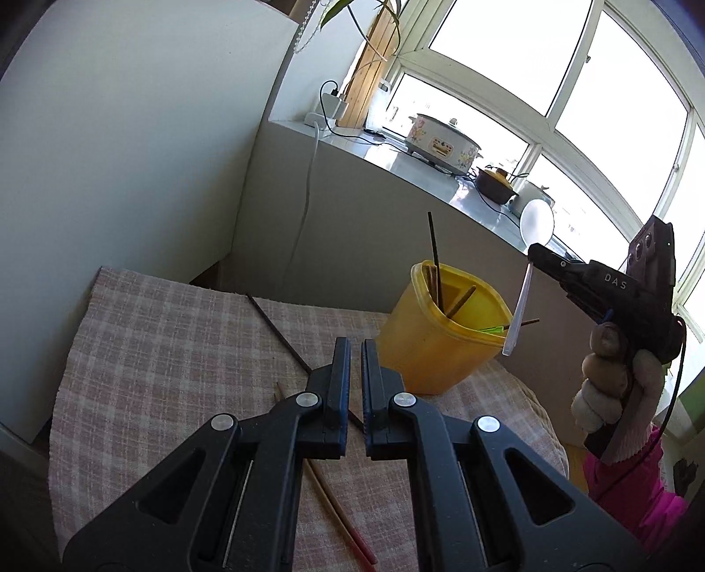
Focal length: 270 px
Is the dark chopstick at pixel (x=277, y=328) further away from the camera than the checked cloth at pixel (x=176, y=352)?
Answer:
yes
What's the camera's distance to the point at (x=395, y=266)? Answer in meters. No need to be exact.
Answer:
approx. 0.49 m
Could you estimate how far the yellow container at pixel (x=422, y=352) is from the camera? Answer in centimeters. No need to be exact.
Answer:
approx. 27 cm
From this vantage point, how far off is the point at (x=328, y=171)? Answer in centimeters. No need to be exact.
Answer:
approx. 44 cm
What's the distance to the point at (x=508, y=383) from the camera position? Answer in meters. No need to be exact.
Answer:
approx. 0.41 m
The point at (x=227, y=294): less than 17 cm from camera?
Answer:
no
